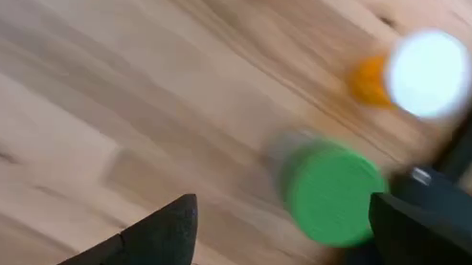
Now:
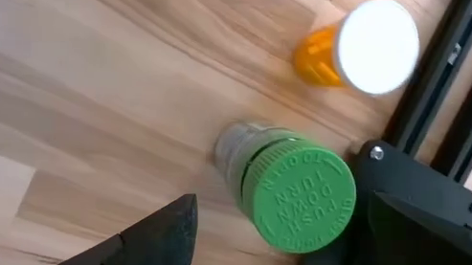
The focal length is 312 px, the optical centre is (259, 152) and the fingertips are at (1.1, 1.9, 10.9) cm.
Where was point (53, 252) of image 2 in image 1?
[125, 216]
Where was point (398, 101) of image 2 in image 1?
[453, 130]
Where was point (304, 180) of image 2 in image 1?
[341, 182]
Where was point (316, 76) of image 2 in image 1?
[367, 96]
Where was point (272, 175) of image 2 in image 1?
[313, 179]
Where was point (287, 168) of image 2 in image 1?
[327, 173]
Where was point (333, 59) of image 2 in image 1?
[385, 84]
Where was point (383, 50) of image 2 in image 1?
[432, 77]
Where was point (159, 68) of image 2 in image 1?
[230, 75]
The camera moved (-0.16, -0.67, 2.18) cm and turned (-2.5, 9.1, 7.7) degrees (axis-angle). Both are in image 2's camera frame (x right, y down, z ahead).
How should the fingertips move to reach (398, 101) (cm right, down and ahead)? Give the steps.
Same point in image 1: (453, 130)
Lens distortion: small, but the shift is too small to rely on once the turn is undone
Depth ≈ 23.2 cm
Right of the camera = (x − centre x) × depth / focal length = (398 − 259) × 23.2 / 312 = 10.3 cm
Down from the camera = (y − centre y) × depth / focal length = (101 − 152) × 23.2 / 312 = -3.8 cm
From the fingertips = (right, down, depth) − fingertips = (10.3, -3.8, 23.2) − (1.1, 1.9, 10.9) = (9.2, -5.7, 12.3) cm
If I closed now, would that point be between the fingertips? no
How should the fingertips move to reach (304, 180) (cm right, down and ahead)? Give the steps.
Same point in image 1: (341, 182)
Lens distortion: small
Corrected for the turn = (341, 182) rotated by (2.5, -9.1, -7.7) degrees = (292, 160)
Parallax in y = 160 − 180 = -20 px
Pixels from centre = 160 − 152 = 8 px
Depth = (focal length × move down − pixels from centre × move ahead) / parallax = (312 × (-0.67) − 8 × 2.18) / (-20) = (-209.04 − 17.44) / (-20) = -226.48 / (-20) = 11.3 cm
Right of the camera = (x − centre x) × depth / focal length = (304 − 259) × 11.3 / 312 = 1.6 cm
Down from the camera = (y − centre y) × depth / focal length = (180 − 152) × 11.3 / 312 = 1.0 cm
From the fingertips = (right, down, depth) − fingertips = (1.6, 1.0, 11.3) − (1.1, 1.9, 10.9) = (0.5, -0.9, 0.4) cm
If I closed now, would that point be between the fingertips? maybe
